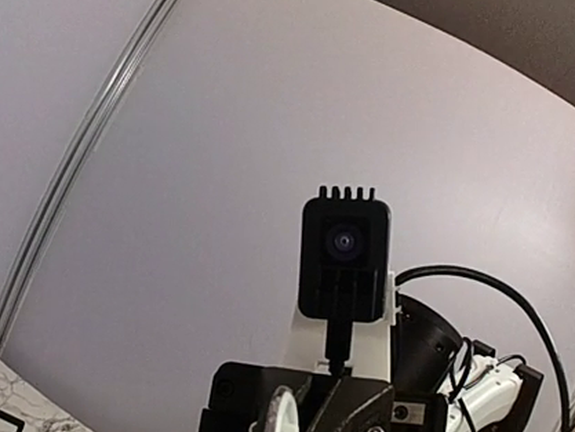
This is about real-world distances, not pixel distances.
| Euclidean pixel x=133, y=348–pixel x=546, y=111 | 86.7 cm |
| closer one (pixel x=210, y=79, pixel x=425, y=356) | pixel x=425, y=356 |
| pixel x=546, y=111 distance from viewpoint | 75.9 cm |
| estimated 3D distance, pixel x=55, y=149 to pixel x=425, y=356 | 74.7 cm |
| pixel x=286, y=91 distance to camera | 80.5 cm |
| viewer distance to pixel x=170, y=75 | 83.0 cm |
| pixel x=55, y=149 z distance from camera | 76.8 cm |
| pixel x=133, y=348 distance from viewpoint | 76.9 cm |
